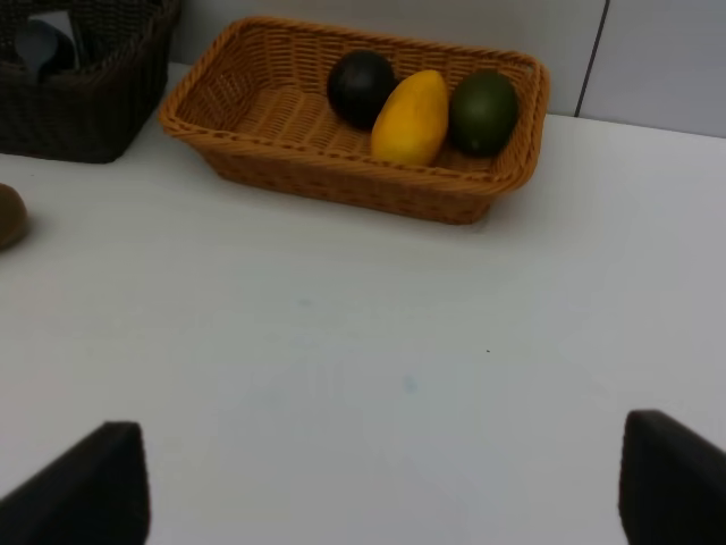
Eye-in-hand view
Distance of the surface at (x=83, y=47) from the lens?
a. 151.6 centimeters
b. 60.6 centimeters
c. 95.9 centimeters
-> b
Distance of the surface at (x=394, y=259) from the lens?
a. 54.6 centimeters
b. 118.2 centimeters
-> a
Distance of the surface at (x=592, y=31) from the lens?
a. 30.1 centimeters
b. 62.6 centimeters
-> b
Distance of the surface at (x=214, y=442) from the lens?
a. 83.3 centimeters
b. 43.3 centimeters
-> b
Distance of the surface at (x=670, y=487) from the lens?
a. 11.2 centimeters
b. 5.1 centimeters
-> a
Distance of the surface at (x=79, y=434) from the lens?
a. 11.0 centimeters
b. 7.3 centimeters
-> a
